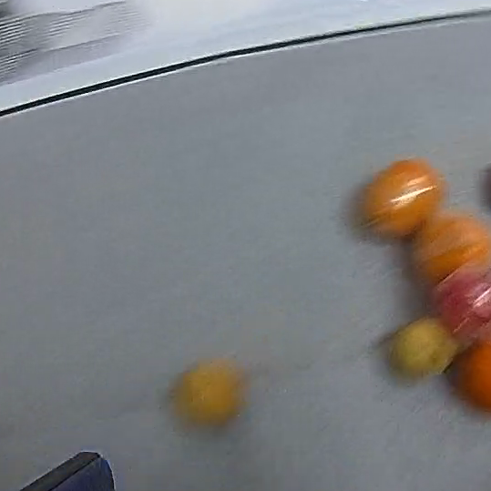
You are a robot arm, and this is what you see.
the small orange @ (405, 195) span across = 4.1 cm
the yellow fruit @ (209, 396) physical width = 3.1 cm
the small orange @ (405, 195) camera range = 31.6 cm
